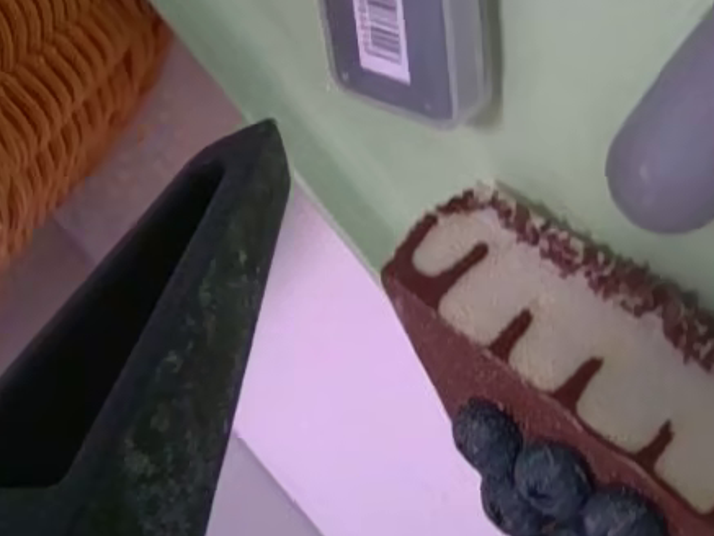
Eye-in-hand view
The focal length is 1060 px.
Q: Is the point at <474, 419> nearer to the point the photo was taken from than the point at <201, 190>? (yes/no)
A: No
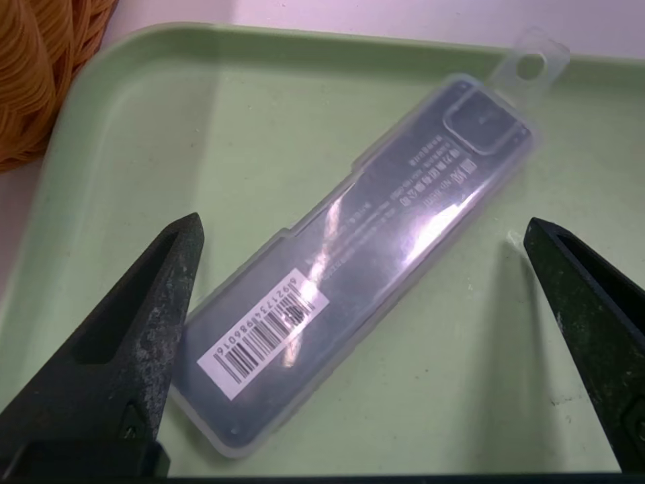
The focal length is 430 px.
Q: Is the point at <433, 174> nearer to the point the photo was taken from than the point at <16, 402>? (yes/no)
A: No
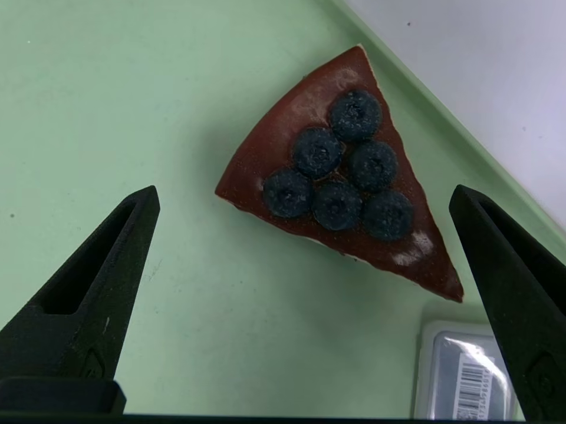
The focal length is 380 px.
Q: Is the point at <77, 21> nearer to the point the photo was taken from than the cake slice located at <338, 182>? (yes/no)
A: No
